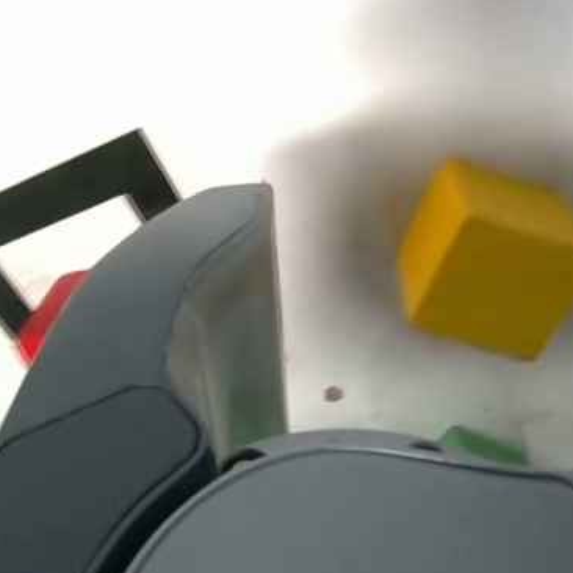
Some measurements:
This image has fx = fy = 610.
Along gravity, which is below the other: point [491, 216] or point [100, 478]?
point [491, 216]

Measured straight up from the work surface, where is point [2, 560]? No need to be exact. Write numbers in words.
six inches

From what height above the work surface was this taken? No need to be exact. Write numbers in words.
seven inches

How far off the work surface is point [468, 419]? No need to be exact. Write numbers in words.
zero inches

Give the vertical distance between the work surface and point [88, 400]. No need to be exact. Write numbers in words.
five inches

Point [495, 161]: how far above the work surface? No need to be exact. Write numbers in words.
zero inches

